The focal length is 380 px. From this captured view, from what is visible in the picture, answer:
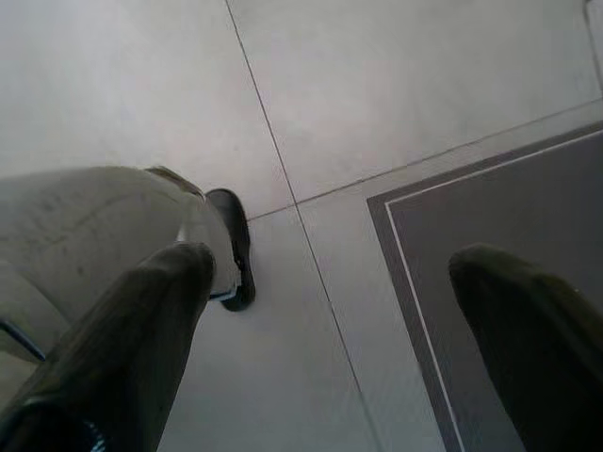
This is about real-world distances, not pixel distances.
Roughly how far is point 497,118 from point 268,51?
0.38 metres

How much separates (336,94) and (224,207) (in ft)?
0.81

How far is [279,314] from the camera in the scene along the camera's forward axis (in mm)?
615

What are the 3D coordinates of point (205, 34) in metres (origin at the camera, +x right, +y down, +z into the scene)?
(-0.145, -0.283, 0.574)

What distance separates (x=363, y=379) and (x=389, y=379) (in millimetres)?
45

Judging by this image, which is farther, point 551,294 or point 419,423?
point 419,423

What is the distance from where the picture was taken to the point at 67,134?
1.905ft

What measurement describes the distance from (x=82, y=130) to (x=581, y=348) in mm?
664

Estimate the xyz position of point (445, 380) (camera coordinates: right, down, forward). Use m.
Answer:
(0.234, 0.261, 0.622)

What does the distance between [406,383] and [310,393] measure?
0.530 ft

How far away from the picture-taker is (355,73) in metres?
0.59

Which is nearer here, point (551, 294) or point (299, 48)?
point (551, 294)

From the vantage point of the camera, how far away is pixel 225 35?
576mm

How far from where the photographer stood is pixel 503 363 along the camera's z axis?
81 millimetres

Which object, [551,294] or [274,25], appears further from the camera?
[274,25]

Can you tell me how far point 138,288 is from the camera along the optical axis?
0.07 m

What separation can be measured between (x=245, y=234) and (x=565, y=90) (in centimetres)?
55.9

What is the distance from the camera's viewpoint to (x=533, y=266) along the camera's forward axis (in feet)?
0.26

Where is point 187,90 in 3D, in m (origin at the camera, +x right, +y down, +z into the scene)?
(-0.176, -0.200, 0.582)

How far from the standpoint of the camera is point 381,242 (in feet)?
1.99

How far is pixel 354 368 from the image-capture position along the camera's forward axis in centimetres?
62.8
